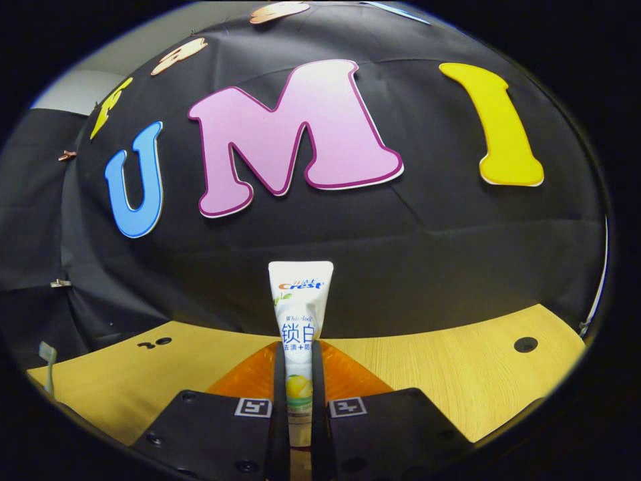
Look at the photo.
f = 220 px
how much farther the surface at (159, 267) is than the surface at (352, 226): 12 centimeters.
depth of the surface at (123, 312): 50 centimeters.
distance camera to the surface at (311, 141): 30 centimeters.
